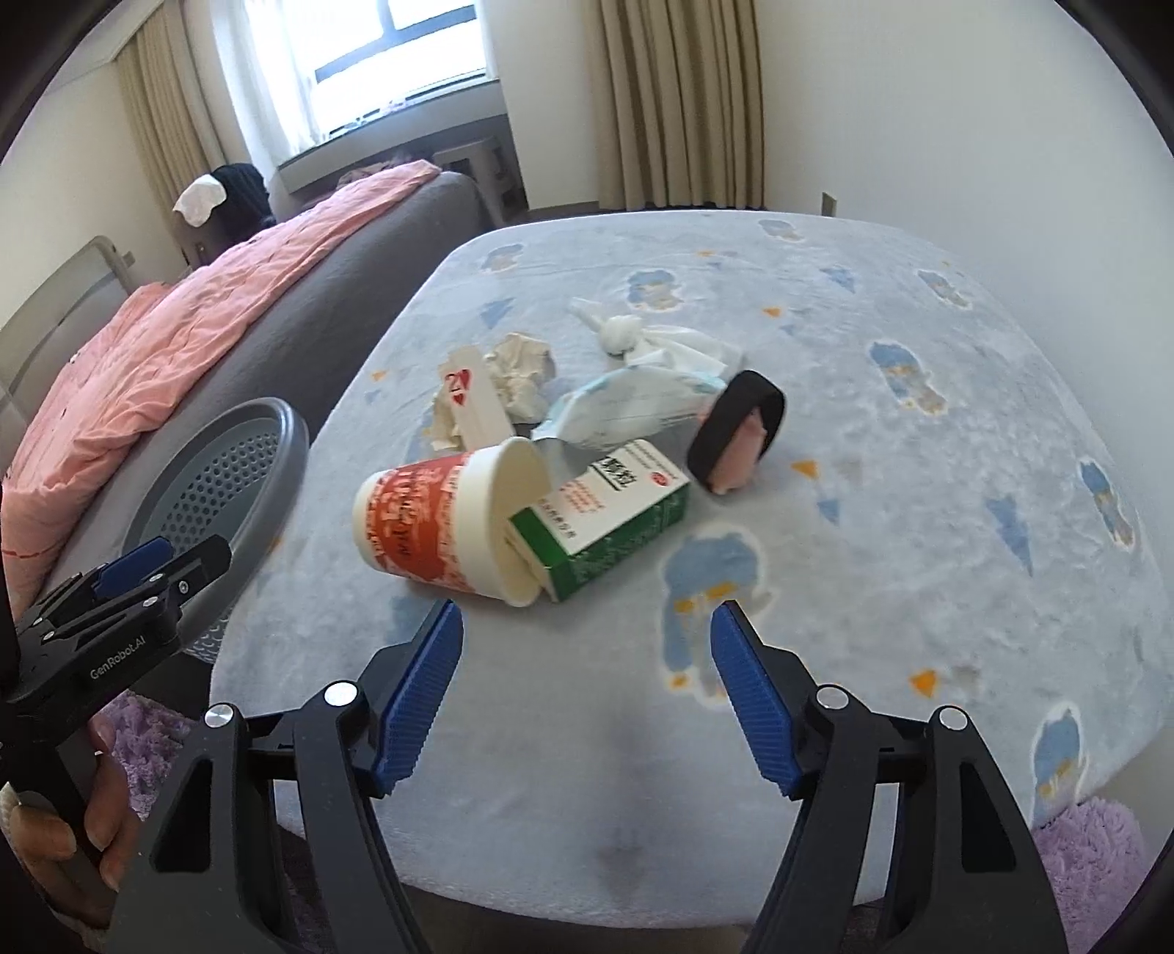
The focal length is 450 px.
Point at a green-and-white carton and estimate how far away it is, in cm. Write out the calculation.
Position in the image: (629, 494)
Edge pixels: (529, 564), (673, 467)
Size in the image = sqrt((673 - 529)**2 + (564 - 467)**2) = 174 px
True size ~ 7.9 cm
Depth = focal length * true size / size in the image = 450 * 7.9 / 174 = 20.4 cm
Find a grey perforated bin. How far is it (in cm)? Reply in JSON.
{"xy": [234, 481], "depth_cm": 39.6}
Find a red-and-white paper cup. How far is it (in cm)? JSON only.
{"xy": [430, 521], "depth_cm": 17.3}
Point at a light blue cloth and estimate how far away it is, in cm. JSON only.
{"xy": [935, 531], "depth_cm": 19.2}
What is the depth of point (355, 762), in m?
0.059
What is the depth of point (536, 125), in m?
1.466
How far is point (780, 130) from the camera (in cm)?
112.4
